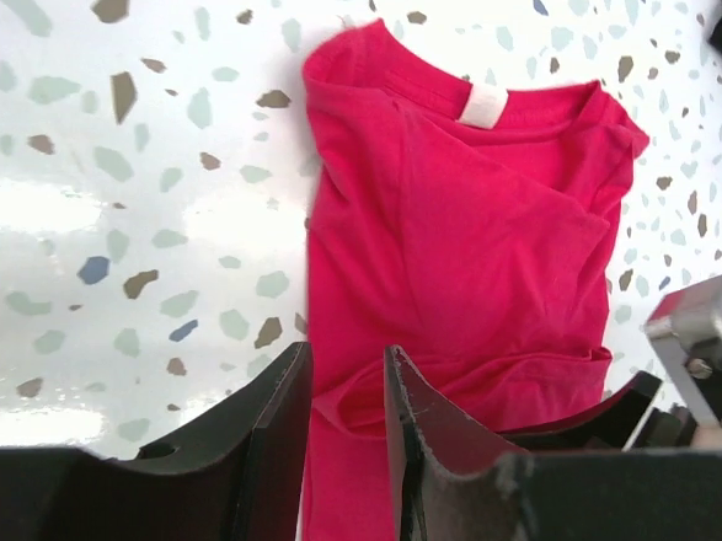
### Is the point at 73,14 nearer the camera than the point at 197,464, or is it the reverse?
the point at 197,464

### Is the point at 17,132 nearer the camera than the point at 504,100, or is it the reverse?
the point at 17,132

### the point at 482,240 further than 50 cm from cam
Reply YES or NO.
NO

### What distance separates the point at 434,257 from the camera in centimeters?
approx. 30.3 cm

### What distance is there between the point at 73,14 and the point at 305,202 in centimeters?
approx. 14.8 cm

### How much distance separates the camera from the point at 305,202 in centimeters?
approx. 28.4 cm

